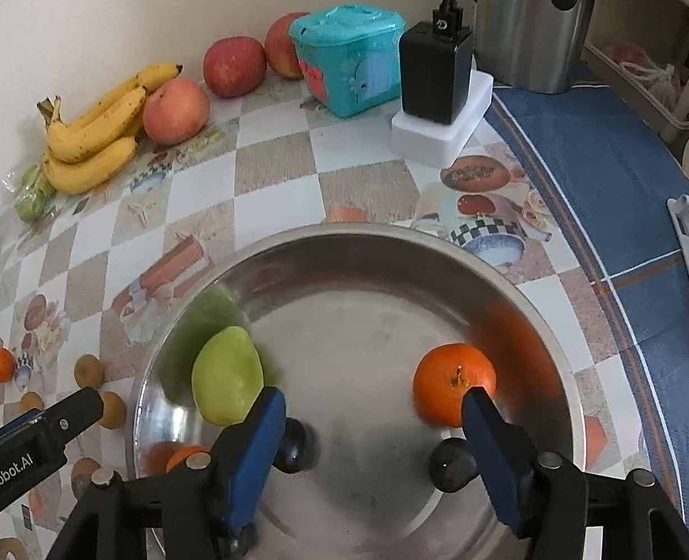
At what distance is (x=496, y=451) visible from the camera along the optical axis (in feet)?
0.237

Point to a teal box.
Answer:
(350, 61)

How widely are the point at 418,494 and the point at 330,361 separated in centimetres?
8.8

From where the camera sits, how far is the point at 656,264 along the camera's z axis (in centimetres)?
17.5

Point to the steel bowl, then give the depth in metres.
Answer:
[485, 279], 0.160 metres

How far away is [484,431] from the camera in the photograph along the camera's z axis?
0.273ft

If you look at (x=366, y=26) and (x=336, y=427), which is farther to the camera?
(x=366, y=26)

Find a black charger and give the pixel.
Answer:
(434, 72)

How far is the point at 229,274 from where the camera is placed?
188 mm

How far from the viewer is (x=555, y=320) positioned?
174 millimetres

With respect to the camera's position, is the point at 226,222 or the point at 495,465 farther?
the point at 226,222

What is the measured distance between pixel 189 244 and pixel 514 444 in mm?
247

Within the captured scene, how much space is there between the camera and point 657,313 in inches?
6.31

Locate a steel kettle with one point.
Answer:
(535, 5)

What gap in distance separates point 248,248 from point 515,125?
0.244m

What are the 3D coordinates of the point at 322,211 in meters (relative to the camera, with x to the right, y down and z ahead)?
(-0.016, -0.047, 0.235)

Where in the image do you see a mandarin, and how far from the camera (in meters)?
(454,388), 0.139 meters

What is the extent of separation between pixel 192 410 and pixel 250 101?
30.9 cm

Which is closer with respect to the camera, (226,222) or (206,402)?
(206,402)

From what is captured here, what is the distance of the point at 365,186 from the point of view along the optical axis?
240mm

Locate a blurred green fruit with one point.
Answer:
(227, 382)

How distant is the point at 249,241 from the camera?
9.23 inches

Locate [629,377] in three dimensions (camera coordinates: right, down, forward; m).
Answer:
(0.171, 0.056, 0.147)
